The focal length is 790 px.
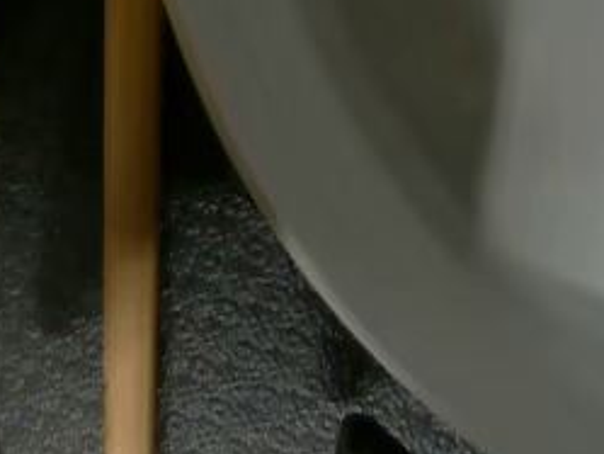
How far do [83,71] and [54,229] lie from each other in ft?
0.071

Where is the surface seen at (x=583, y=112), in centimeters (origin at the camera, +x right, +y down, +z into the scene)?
(3.1, -1.3, 9.6)

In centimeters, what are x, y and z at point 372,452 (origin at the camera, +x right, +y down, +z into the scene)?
(0.7, 2.3, 8.5)

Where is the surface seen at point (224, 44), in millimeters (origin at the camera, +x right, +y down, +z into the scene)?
(-8, -18, 76)

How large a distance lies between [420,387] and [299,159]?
2.5 cm

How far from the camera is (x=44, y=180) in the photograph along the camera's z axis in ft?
0.327

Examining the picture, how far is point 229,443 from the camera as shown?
11.3 cm

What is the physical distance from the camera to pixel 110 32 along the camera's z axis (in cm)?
9.3

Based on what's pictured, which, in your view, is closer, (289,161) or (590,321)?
(289,161)

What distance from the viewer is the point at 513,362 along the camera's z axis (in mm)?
93

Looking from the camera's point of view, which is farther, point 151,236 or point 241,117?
point 151,236

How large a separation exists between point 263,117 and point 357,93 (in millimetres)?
16

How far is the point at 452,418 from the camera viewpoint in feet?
0.272

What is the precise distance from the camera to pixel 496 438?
8.5cm

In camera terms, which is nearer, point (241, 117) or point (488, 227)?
point (241, 117)

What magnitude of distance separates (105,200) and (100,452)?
0.039m

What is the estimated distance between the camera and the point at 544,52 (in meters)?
0.093

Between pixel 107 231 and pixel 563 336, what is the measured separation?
56 mm

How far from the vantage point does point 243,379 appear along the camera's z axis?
110 mm

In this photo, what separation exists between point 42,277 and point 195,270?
21mm

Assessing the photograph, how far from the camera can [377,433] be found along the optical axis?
8.9 cm
